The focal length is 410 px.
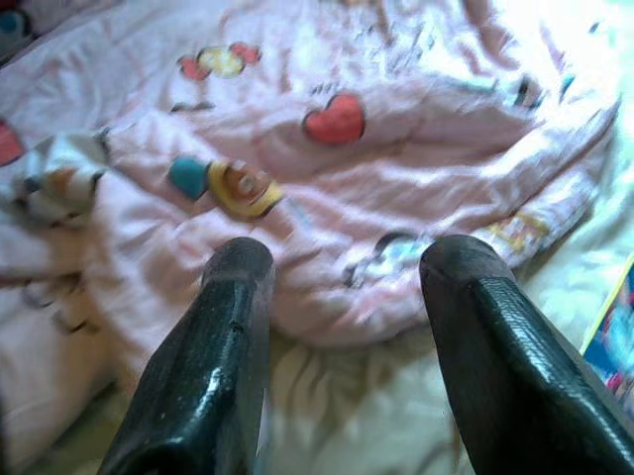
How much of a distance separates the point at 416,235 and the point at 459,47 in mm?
391

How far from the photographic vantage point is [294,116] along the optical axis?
1.359 ft

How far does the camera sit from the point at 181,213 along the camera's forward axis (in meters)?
0.333

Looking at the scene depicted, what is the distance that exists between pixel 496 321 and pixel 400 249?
31.4cm

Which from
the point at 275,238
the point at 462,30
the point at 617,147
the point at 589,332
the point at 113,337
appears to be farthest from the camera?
the point at 462,30

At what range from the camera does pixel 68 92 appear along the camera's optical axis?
0.469 meters

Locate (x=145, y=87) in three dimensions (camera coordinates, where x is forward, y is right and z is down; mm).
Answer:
(507, -218, -193)

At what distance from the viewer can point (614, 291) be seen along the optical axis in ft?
1.257

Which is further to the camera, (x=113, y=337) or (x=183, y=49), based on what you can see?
(x=183, y=49)

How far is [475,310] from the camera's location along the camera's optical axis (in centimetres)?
7.0

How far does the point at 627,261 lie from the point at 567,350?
46.2cm

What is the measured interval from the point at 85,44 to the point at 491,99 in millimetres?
493

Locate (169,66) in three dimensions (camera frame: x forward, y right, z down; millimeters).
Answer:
(536, -197, -232)

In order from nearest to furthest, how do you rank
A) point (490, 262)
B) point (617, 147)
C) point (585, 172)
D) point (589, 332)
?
point (490, 262), point (589, 332), point (585, 172), point (617, 147)

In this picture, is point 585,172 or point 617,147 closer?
point 585,172

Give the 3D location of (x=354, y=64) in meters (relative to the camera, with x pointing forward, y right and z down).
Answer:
(0.572, 0.055, -0.250)

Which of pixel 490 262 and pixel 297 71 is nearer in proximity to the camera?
pixel 490 262

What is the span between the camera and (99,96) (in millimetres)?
481

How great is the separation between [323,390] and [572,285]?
0.270m

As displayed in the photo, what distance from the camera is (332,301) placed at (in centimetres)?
30.2

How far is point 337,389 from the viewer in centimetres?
32.9

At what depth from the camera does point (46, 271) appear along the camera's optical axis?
33.4 centimetres

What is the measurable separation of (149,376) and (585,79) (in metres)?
0.641
